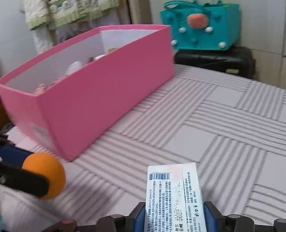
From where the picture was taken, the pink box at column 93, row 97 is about 30 cm away.
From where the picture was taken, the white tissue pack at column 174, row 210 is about 13 cm away.
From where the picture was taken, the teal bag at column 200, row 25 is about 86 cm away.
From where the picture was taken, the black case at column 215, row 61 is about 90 cm away.
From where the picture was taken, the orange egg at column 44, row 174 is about 17 cm away.
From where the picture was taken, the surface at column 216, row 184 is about 23 cm away.
